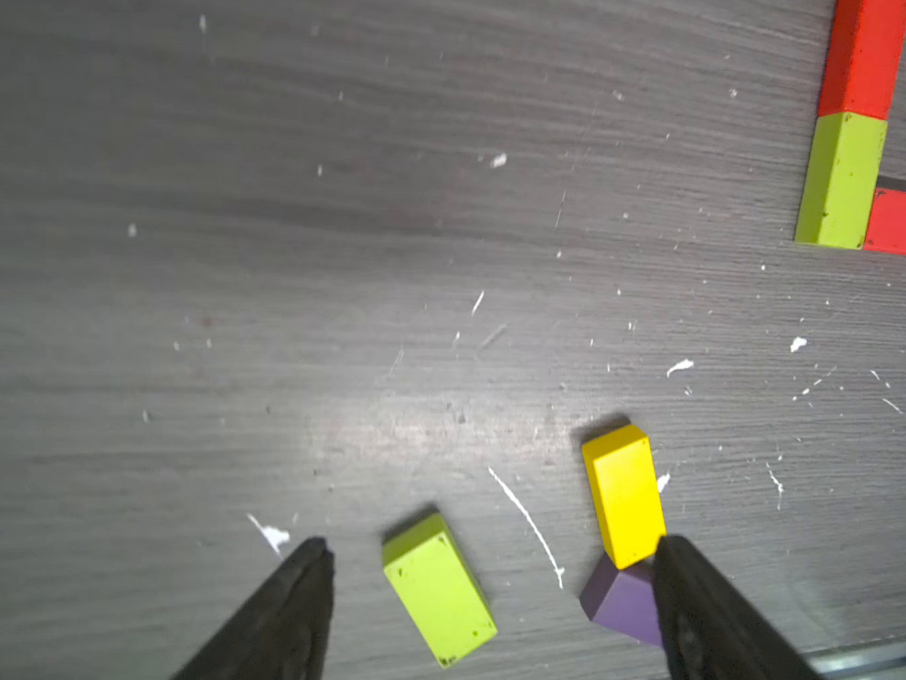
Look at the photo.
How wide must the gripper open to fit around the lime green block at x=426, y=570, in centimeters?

around 3.2 centimeters

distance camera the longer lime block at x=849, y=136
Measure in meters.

around 0.214 meters

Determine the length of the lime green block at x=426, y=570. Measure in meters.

around 0.063 meters

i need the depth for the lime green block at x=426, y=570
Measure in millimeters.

around 196 millimeters

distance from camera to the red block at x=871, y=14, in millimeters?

around 206 millimeters

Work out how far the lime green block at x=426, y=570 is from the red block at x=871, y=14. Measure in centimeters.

around 31.1 centimeters

